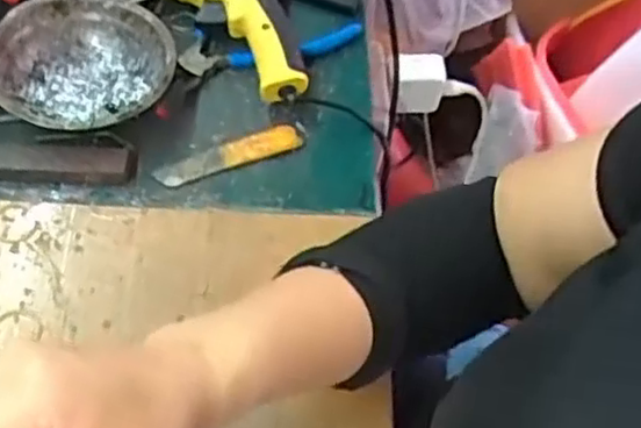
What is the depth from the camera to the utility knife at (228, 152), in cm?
53.6
